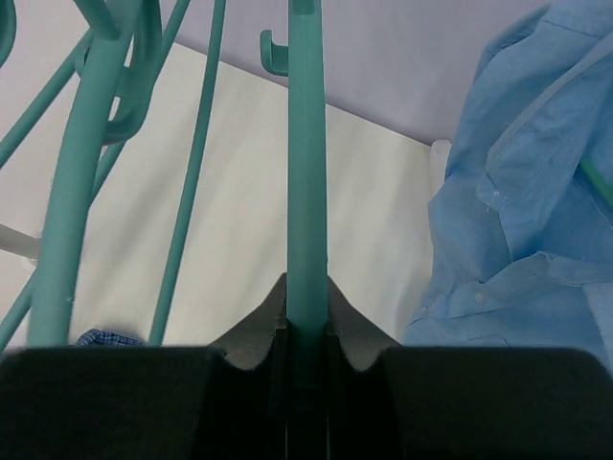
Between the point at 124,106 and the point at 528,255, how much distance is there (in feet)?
0.852

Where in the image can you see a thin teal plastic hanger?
(306, 172)

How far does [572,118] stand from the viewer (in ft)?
0.684

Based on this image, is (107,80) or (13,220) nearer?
(107,80)

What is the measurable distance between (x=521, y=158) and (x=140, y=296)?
44.7cm

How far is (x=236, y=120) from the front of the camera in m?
0.559

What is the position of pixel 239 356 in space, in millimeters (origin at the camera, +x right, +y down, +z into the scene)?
(-14, 24, 72)

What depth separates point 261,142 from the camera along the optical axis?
0.552 m

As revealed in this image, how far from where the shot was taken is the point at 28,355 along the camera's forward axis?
1.33 inches

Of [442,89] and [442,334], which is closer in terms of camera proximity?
[442,334]

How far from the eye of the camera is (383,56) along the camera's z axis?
0.462 metres

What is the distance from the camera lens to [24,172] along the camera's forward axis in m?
0.512

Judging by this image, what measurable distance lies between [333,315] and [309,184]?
39 millimetres

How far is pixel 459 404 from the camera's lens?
31 mm

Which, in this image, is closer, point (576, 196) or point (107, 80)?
point (107, 80)

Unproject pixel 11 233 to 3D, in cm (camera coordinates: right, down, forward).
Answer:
(-30.6, -0.1, 37.9)

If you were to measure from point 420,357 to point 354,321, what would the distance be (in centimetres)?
6.4

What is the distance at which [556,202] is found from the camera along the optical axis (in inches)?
9.46
